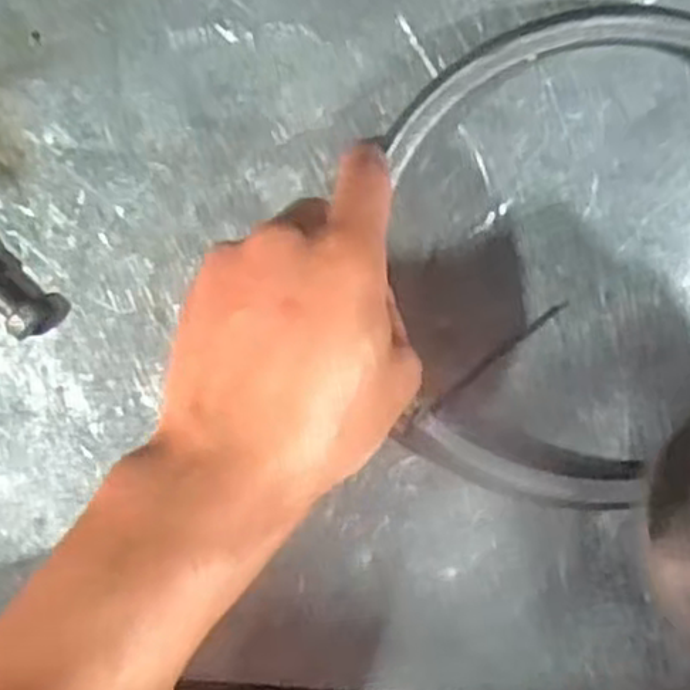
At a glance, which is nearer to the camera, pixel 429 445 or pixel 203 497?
pixel 203 497

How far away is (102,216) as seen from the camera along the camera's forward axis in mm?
430

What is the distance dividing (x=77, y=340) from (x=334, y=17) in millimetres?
171

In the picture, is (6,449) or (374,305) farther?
(6,449)

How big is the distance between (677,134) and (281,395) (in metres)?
0.22

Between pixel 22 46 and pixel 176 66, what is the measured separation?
0.07 meters

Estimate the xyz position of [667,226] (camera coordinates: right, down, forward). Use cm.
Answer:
(13.4, -4.8, 42.8)

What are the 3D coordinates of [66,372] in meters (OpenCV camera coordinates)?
(-0.120, 0.012, 0.424)

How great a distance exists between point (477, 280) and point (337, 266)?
0.11 m

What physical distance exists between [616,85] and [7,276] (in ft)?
0.87

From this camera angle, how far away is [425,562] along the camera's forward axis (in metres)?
0.42

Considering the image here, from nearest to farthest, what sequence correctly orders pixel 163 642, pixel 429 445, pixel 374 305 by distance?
pixel 163 642 < pixel 374 305 < pixel 429 445

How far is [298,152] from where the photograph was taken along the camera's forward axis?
42.9 cm

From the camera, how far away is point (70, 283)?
0.43 metres

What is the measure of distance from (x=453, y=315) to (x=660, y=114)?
0.378 ft

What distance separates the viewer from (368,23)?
0.43 m

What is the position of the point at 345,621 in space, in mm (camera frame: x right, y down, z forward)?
(0, 118, 415)

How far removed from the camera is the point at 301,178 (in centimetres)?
42.9

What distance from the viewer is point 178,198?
43.1 cm

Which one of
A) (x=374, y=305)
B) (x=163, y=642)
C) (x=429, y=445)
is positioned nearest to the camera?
(x=163, y=642)

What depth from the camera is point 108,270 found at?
430 millimetres

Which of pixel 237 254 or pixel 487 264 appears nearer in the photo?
pixel 237 254

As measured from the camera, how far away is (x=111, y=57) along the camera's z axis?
1.412 ft
